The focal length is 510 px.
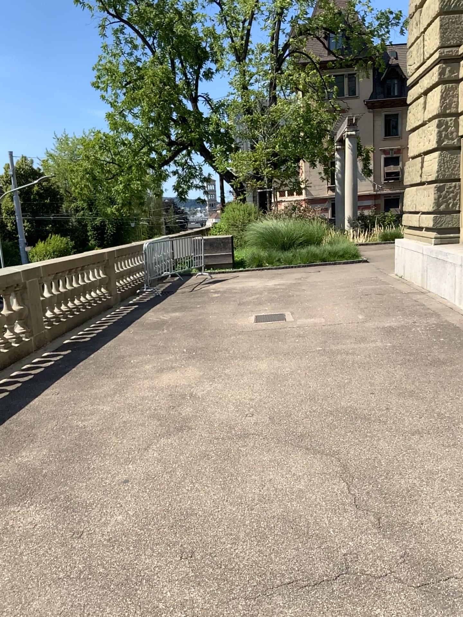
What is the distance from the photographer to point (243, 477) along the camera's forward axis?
9.90 feet

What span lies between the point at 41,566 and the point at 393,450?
2.04 m

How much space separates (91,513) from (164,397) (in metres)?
1.69

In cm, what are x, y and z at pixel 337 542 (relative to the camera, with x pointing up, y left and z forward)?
(-110, -49, 236)

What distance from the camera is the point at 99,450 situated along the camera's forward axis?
354cm

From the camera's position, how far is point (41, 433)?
3.92 metres

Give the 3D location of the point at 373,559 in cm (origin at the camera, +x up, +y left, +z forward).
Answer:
(-112, -62, 223)

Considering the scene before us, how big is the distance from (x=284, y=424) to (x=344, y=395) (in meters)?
0.69

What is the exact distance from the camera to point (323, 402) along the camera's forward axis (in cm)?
402

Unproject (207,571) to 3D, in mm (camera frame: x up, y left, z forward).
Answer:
(-1175, 101, 2244)

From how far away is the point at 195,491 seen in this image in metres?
2.91

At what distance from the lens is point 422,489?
2711 mm

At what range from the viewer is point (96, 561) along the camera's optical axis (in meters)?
2.39

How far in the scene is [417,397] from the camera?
154 inches

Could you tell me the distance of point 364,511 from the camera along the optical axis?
2580mm

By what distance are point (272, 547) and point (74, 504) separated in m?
1.20
